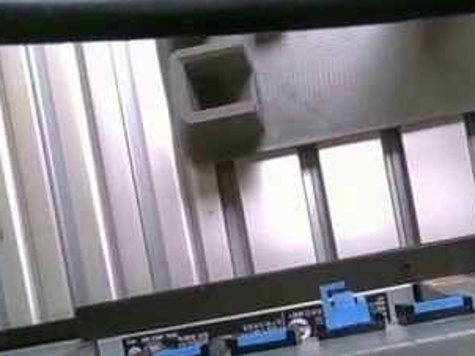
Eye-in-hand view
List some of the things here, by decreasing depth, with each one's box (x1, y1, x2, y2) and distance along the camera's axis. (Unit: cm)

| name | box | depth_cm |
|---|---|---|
| gray plastic bracket | [170, 39, 264, 161] | 26.8 |
| blue plastic latch | [319, 282, 373, 331] | 15.3 |
| blue plastic latch | [236, 329, 288, 348] | 14.3 |
| blue plastic latch | [414, 296, 469, 315] | 14.1 |

